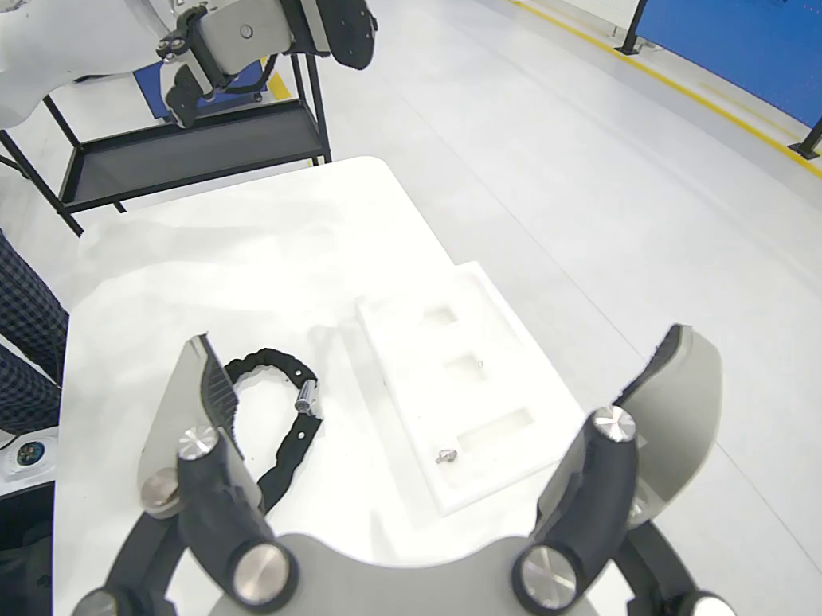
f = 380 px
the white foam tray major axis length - 29.5 centimeters
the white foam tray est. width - 20.4 centimeters
